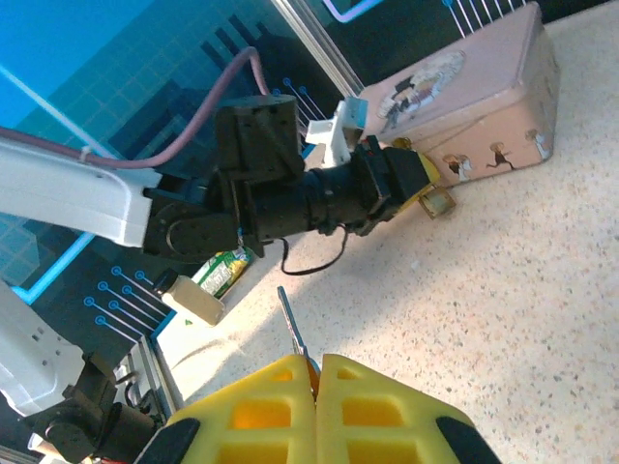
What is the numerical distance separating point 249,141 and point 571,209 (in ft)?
0.88

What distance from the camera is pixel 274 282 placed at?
55.6cm

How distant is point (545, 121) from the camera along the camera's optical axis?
0.36 meters

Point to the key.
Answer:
[291, 324]

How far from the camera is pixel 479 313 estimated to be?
0.30 m

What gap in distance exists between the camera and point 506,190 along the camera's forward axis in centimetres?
37.0

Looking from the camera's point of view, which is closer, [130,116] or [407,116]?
[407,116]

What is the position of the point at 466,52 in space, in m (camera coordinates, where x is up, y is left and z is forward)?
(0.210, -0.178, 0.430)

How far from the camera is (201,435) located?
0.06 metres

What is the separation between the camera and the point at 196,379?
0.52 m

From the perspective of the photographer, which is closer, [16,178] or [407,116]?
[16,178]

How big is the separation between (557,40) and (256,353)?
1.824 ft

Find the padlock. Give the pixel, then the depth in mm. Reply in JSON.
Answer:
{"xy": [437, 202], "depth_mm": 397}

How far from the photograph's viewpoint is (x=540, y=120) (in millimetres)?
350

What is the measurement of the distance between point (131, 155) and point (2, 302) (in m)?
0.43

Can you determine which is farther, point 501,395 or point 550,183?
point 550,183

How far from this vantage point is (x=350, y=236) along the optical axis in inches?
19.76

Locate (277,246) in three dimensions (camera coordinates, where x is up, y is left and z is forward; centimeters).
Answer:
(-1.7, 5.6, 63.4)

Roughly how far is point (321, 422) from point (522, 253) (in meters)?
0.30
